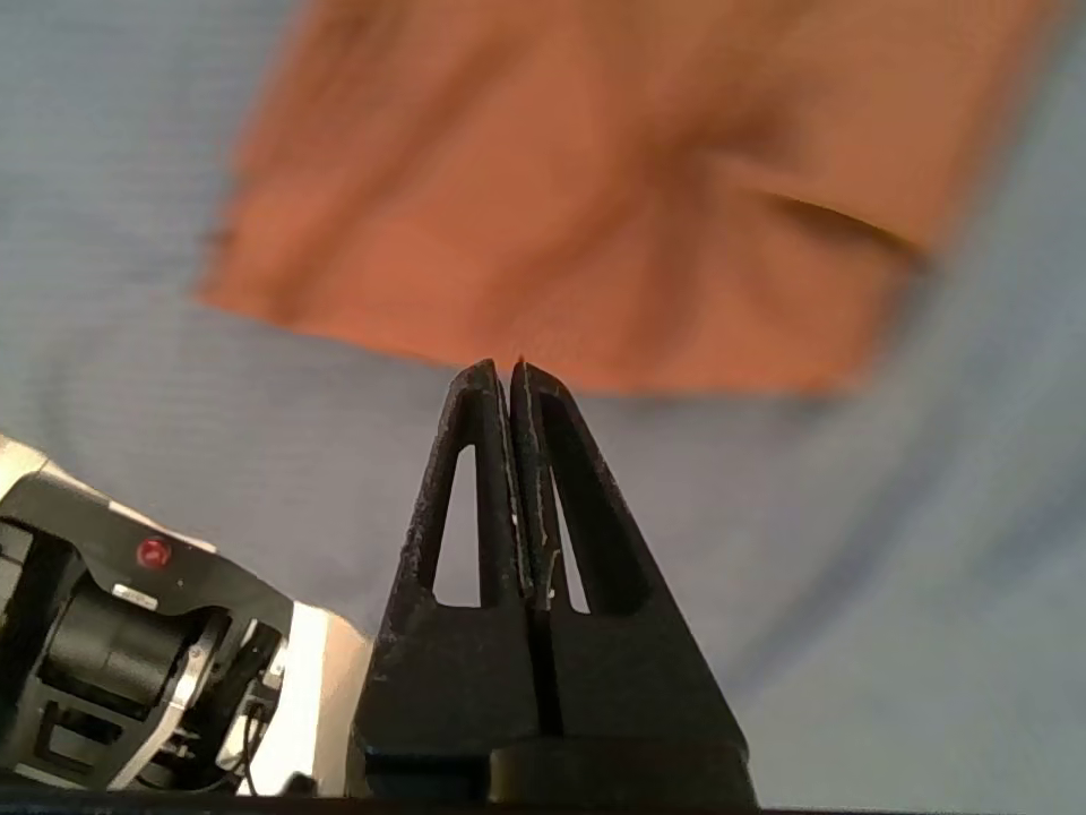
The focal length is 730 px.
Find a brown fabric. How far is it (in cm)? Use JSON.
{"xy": [626, 190], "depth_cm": 24.2}
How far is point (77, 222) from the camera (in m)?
0.277
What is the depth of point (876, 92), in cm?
22.0
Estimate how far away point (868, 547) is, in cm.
29.6
